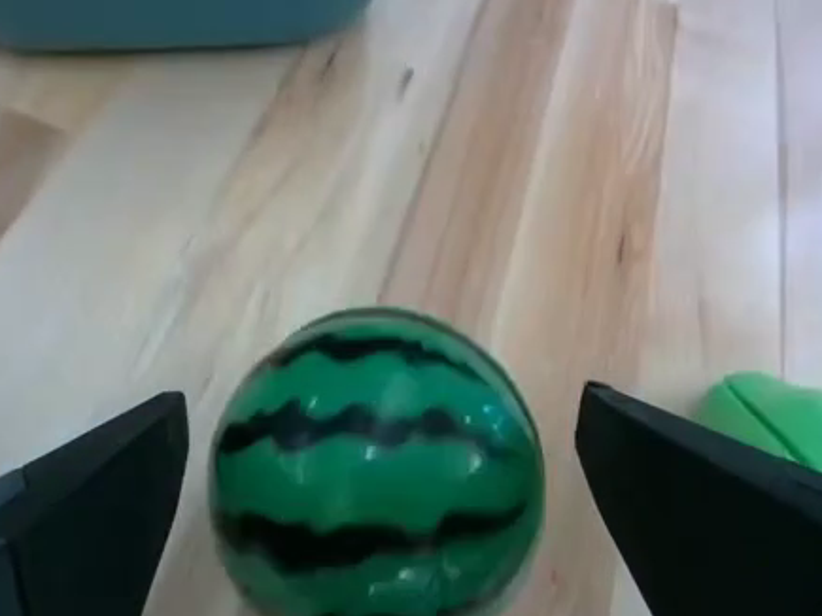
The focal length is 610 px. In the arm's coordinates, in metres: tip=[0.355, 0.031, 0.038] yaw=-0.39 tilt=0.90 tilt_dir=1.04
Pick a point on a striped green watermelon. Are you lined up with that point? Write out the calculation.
Striped green watermelon: pixel (378, 463)
Going straight down, the gripper lands at: (378, 415)
Error right in the image ≈ -0.005 m
Error up in the image ≈ -0.014 m
Image right, in the arm's axes = (cos(yaw), sin(yaw)) = (cos(-0.39), sin(-0.39)) = (0.925, -0.380)
Image up, in the arm's axes = (-sin(yaw), cos(yaw)) = (0.380, 0.925)
Move = error right * image right + error up * image up = -0.005 * (0.925, -0.380) + (-0.014) * (0.380, 0.925) = (-0.010, -0.011) m
New position = tip + move = (0.355, 0.031) + (-0.010, -0.011) = (0.345, 0.020) m
Distance to move = sqrt((-0.010)^2 + (-0.011)^2) = 0.015 m
Lined up (within 0.02 m)? 0.015 < 0.02, so yes
